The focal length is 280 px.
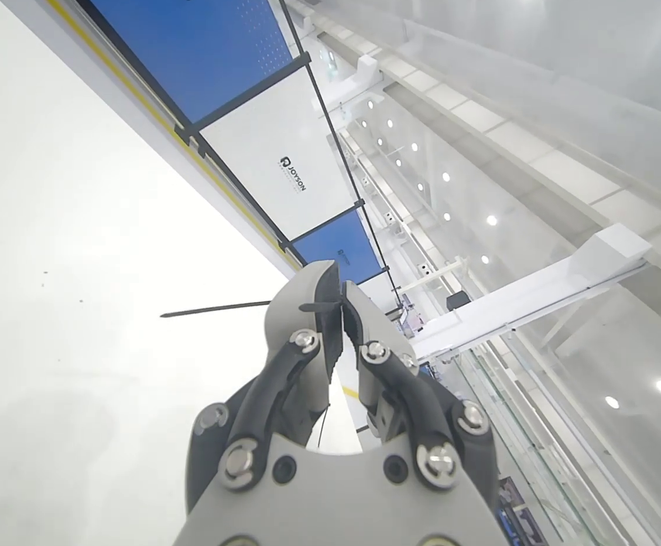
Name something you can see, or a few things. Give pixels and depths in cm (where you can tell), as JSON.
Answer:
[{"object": "held zip tie", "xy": [239, 305]}, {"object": "links", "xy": [406, 386], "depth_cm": 7.6}, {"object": "bolt heads", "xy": [442, 462], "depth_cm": 5.5}]

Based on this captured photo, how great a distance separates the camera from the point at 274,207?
234.2 cm

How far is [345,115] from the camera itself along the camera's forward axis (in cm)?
592.5

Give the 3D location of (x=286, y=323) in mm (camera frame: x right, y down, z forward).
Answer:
(-18, 20, 107)

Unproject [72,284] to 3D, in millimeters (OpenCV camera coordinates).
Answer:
(-202, 9, 208)

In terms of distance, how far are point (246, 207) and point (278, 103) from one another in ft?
2.744

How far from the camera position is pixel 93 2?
143.0 centimetres

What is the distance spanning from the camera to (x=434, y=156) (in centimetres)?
482.9

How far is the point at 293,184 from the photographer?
2206 mm

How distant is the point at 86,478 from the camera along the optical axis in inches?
6.12

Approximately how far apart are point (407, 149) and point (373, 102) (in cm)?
139.8

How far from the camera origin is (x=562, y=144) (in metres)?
2.911

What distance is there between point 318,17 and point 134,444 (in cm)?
804.9

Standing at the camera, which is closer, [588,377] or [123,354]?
[123,354]

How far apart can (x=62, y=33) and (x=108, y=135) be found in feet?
5.604

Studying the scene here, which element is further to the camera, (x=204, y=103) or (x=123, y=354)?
(x=204, y=103)

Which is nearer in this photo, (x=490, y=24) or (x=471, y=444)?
(x=471, y=444)

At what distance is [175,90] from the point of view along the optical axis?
1825mm
